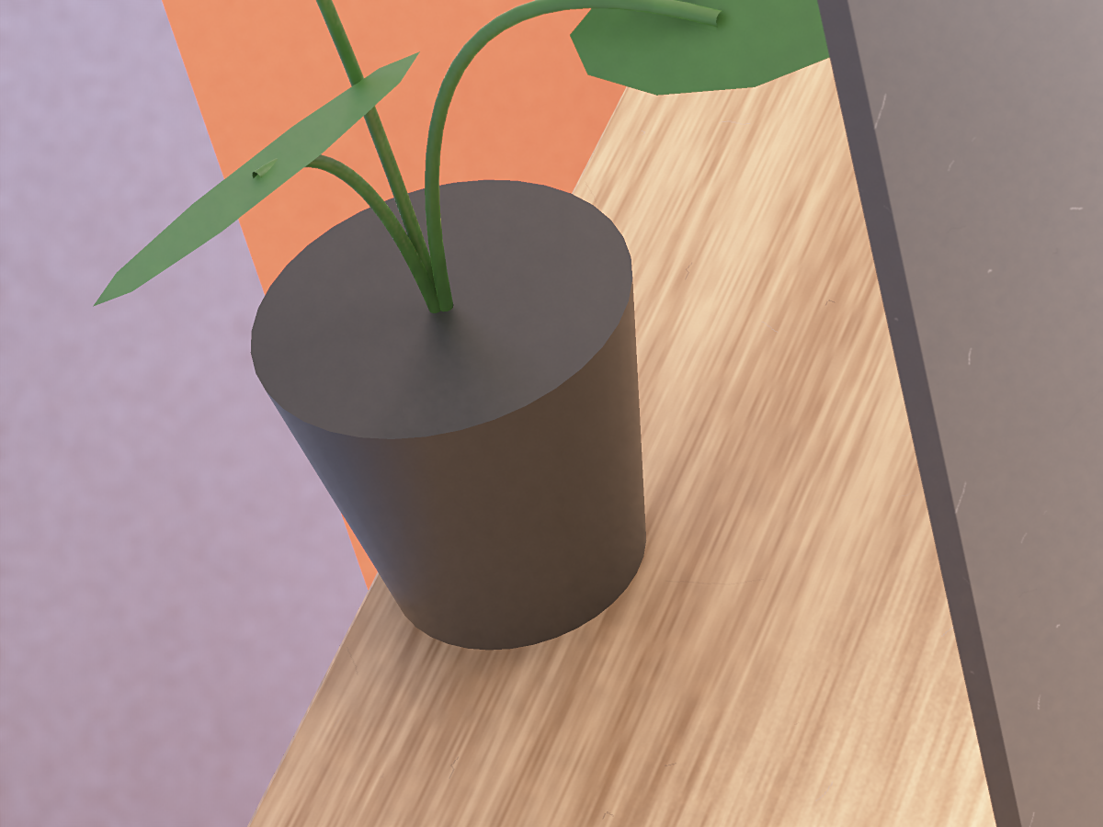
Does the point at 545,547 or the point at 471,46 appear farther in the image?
the point at 545,547

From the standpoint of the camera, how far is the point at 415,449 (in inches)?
41.63

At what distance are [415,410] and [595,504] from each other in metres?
0.07

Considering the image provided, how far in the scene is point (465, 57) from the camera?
3.295ft

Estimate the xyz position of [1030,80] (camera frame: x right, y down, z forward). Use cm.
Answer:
(8.4, -5.9, 69.7)

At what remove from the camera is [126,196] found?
4.954 feet

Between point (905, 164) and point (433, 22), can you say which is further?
point (433, 22)

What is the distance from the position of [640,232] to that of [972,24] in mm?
577

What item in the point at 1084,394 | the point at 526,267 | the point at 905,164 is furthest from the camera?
the point at 526,267

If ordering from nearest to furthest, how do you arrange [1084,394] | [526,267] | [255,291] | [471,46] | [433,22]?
[1084,394]
[471,46]
[526,267]
[255,291]
[433,22]

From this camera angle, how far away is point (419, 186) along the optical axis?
2.56 metres

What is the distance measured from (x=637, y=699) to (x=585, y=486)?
62 millimetres

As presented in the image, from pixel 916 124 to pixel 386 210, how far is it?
39.5cm

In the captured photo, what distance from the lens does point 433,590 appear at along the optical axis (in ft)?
3.65

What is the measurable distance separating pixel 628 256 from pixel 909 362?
1.253 feet

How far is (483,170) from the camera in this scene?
2559 millimetres

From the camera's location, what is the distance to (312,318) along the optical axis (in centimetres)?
110.1

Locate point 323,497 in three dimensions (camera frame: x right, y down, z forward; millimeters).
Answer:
(-97, 36, 1685)

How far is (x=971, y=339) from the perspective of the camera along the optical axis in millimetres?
715

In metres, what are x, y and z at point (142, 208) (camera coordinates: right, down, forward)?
(-0.157, -0.079, 1.522)

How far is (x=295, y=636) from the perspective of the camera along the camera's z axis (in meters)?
1.67

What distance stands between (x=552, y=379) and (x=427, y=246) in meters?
0.07

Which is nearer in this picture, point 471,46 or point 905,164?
point 905,164
